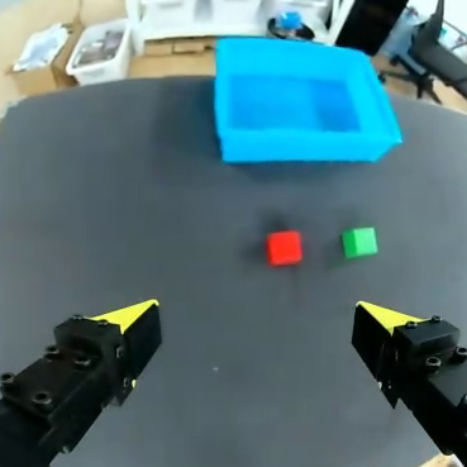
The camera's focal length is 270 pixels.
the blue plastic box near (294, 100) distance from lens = 37.4 cm.
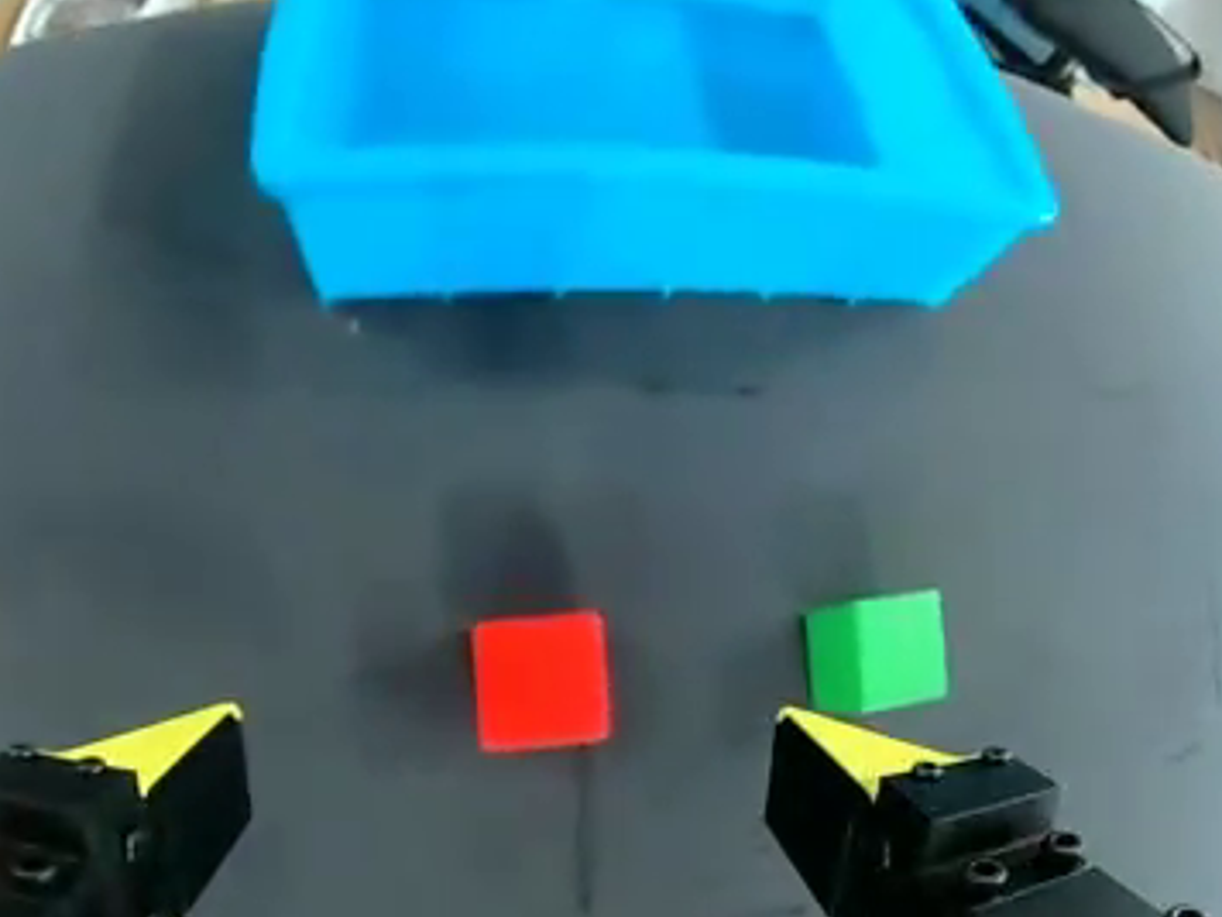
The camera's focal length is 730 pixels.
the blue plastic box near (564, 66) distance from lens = 24.8 cm.
